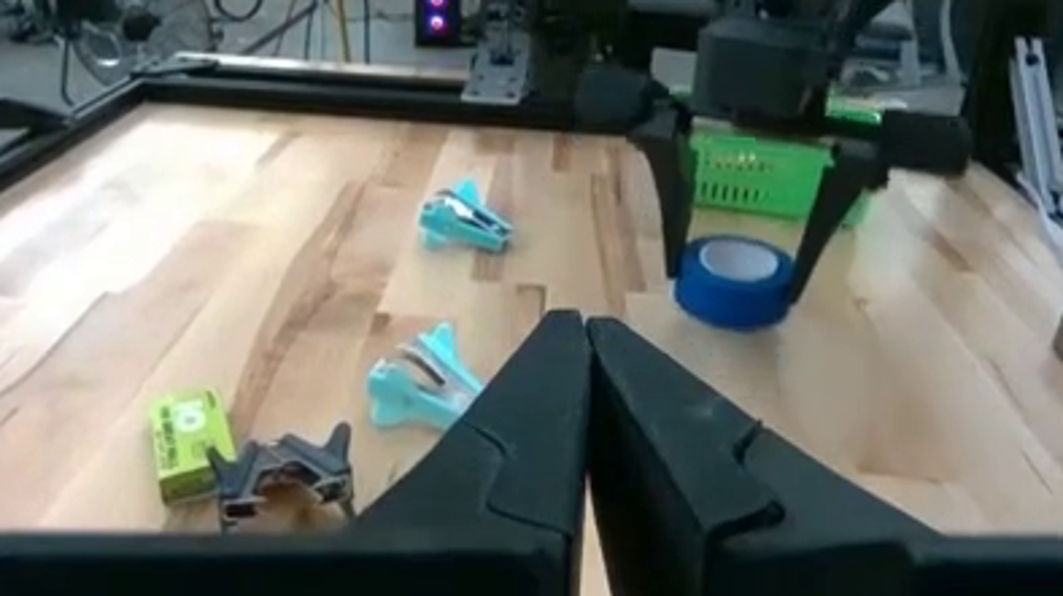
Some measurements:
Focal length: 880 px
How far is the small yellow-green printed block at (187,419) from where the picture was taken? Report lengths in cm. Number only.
34.8
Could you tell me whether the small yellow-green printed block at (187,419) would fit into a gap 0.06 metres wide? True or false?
true
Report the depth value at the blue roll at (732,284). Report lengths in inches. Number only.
17.9
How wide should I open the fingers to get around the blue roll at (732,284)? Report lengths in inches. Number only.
2.2
